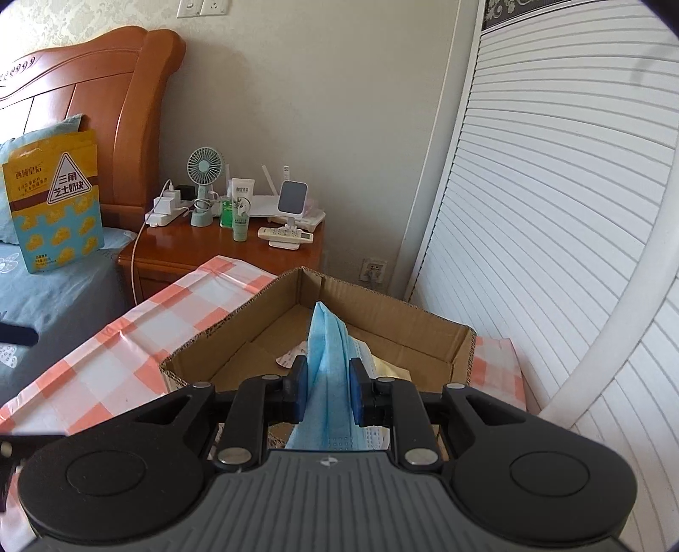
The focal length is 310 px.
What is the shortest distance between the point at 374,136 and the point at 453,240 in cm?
38.6

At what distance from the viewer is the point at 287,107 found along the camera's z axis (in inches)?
32.11

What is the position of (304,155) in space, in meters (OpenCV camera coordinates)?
(-0.076, -0.413, 0.898)

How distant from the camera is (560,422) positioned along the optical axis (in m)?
0.28

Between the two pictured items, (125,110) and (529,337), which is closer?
(529,337)

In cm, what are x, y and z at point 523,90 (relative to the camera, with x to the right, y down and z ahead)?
(39.2, -40.6, 45.4)

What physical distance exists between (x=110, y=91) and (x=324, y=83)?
2.107 feet

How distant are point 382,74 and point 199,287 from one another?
0.78 meters

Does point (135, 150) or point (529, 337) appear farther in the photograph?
point (135, 150)

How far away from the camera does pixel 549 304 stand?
392 mm

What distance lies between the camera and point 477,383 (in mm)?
382

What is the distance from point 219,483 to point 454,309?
754mm

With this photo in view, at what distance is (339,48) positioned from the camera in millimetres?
715

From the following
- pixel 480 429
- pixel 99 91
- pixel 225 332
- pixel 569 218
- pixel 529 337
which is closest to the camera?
pixel 480 429

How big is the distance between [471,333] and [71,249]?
84.1cm

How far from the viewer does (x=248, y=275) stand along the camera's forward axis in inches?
20.65

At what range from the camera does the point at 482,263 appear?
0.62m

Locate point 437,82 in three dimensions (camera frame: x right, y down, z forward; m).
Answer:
(0.322, -0.622, 0.752)

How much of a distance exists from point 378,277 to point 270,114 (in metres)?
0.66

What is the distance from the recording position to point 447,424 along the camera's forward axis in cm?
8.2

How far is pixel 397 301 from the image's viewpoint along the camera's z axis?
397 millimetres

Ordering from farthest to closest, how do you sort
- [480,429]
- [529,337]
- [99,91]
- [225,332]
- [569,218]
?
1. [99,91]
2. [529,337]
3. [569,218]
4. [225,332]
5. [480,429]

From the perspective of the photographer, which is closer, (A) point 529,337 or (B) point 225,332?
(B) point 225,332
